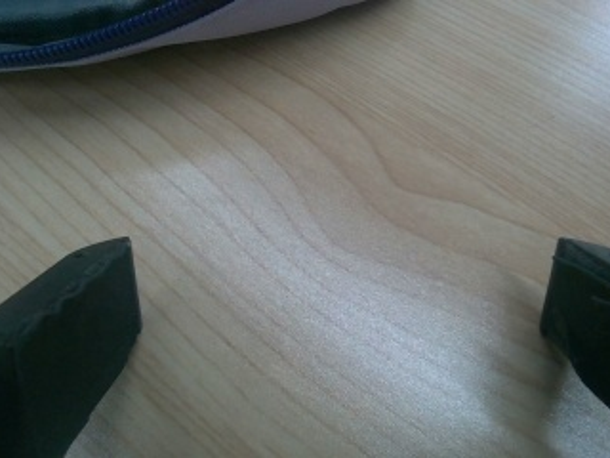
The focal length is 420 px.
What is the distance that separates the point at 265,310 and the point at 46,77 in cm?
10.6

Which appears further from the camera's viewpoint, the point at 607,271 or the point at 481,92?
the point at 481,92

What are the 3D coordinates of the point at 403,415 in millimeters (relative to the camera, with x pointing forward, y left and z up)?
(88, -21, -40)

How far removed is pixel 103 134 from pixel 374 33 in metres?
0.094

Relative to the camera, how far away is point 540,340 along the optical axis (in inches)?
3.76

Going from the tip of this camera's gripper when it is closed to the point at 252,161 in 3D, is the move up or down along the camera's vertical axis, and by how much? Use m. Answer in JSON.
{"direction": "up", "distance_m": 0.026}

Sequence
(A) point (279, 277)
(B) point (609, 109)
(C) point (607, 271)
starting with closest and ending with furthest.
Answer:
(C) point (607, 271)
(A) point (279, 277)
(B) point (609, 109)

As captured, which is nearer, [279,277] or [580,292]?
[580,292]

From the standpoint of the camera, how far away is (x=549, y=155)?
4.66 inches

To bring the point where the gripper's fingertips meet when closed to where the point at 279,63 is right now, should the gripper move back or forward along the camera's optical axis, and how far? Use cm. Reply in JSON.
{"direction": "forward", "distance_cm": 2.2}

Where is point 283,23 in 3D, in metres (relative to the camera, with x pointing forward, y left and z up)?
(0.133, 0.007, 0.066)

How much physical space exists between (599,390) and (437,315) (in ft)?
0.110

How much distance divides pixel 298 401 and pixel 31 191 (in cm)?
9.1

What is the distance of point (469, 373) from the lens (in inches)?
3.63

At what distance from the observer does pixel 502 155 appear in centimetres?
11.8

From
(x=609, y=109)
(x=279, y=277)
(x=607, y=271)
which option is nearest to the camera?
(x=607, y=271)

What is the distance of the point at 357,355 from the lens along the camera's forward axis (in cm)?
9.4

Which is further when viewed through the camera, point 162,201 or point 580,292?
point 162,201

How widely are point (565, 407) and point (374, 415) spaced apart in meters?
0.041

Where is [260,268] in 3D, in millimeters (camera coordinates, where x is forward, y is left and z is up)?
(103, 11, -10)

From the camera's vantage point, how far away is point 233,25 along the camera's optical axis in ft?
0.395

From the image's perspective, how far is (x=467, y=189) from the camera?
0.372 feet

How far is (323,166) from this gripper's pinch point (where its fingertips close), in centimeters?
2.4

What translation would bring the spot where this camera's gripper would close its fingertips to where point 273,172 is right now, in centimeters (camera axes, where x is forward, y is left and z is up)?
(0.3, 1.7, 2.2)

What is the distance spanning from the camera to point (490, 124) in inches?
4.86

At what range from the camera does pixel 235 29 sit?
4.86 inches

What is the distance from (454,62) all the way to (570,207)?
5.9cm
